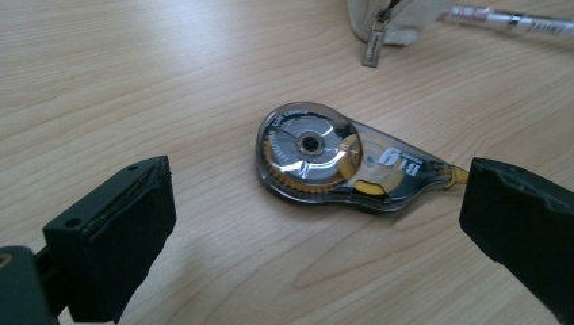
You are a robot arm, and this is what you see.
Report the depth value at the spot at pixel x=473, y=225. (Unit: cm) 7.9
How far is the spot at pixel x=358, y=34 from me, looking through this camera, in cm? 19.8
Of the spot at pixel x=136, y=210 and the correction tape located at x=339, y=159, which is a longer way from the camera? correction tape located at x=339, y=159
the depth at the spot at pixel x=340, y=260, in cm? 12.0
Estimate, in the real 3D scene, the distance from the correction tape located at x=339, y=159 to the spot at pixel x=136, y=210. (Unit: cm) 8.6
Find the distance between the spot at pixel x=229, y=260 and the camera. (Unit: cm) 11.5
